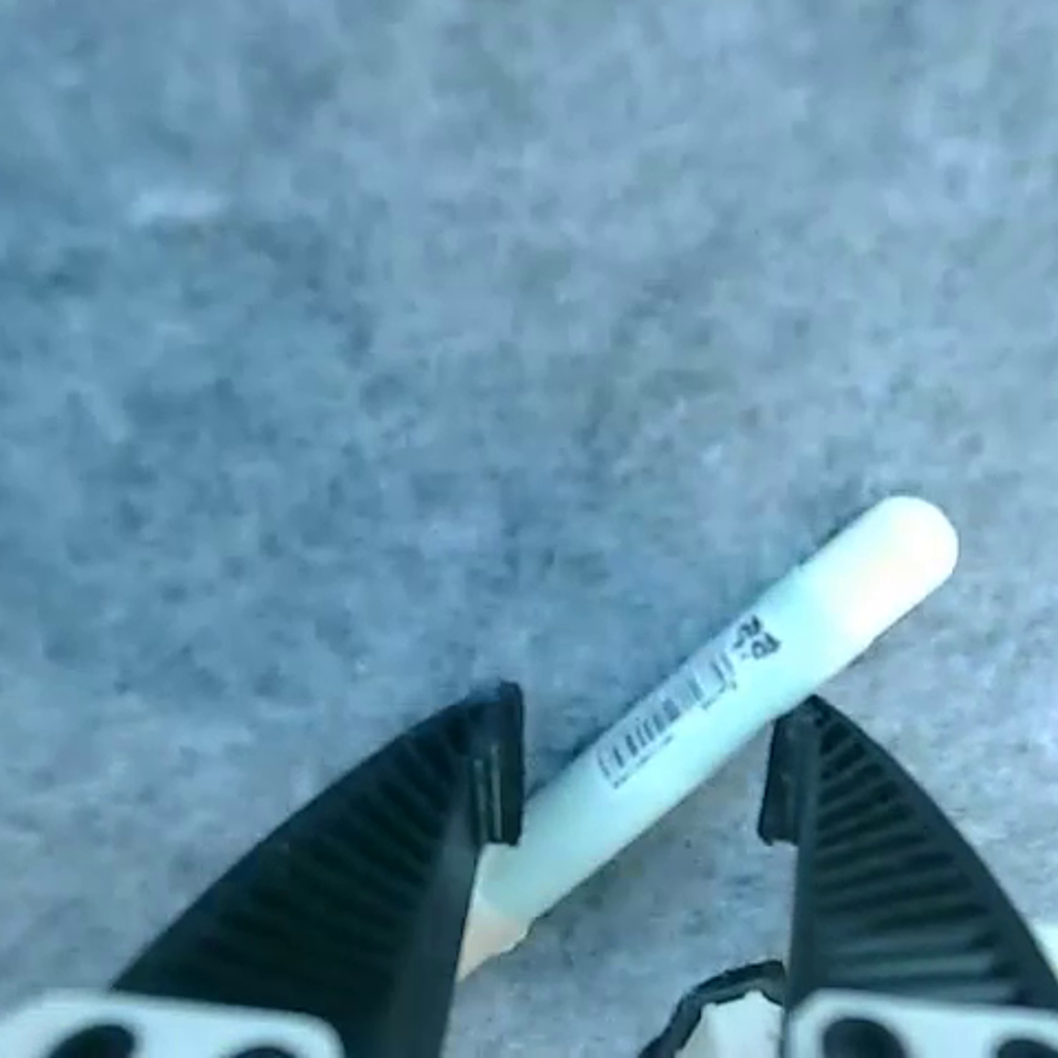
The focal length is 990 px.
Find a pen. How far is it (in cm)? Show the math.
Pixel: (781, 649)
Opposite edges: (654, 690), (718, 766)
Apparent size = √((718 - 654)² + (766 - 690)²) = 99 px
True size ≈ 1.4 cm
Depth = focal length × true size / apparent size = 990 × 1.4 / 99 = 14.0 cm
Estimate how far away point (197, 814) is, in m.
0.14
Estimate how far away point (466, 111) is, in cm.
9.2
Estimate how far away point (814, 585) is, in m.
0.12
